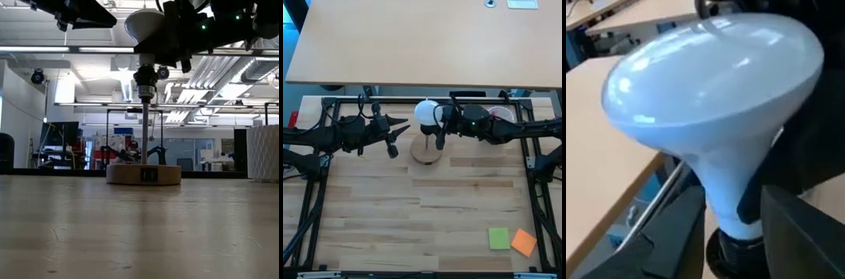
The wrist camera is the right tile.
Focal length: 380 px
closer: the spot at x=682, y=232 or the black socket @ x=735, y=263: spot at x=682, y=232
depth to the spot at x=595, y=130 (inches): 36.3
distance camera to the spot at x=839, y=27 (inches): 7.2
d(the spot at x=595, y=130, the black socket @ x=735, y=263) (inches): 31.0
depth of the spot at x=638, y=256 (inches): 2.5
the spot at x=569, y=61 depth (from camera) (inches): 100.8
